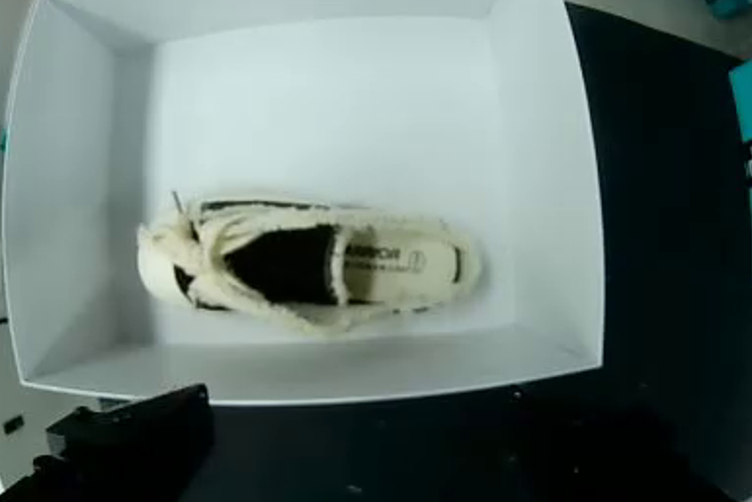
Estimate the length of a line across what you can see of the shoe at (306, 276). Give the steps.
Real size: about 8.3 cm
Endpoints: (302, 331), (312, 205)
Apparent size = sqrt((312 - 302)^2 + (331 - 205)^2) = 126 px
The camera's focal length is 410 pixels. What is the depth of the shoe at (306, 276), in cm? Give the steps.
Distance from the camera = focal length * real size / apparent size = 410 * 8.3 / 126 = 27.0 cm
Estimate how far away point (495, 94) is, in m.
0.338
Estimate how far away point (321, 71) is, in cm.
33.8
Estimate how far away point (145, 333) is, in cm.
34.1
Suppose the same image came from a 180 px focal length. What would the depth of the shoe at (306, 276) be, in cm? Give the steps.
Distance from the camera = focal length * real size / apparent size = 180 * 8.3 / 126 = 11.9 cm
